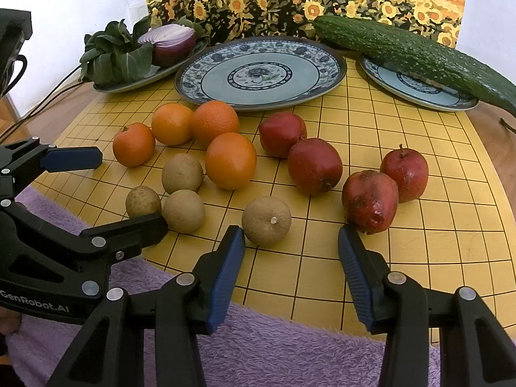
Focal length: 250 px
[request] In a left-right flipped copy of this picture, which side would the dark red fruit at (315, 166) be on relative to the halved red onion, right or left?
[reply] Left
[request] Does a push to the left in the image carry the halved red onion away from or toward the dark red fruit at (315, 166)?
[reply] Away from
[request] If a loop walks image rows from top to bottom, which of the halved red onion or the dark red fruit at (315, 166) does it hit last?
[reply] The dark red fruit
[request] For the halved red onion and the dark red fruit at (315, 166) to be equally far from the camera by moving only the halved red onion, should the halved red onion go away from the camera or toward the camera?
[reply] Toward the camera
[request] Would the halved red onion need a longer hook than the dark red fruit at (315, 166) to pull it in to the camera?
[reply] Yes
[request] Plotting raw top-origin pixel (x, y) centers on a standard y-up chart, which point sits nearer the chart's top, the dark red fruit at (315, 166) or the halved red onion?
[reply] The dark red fruit
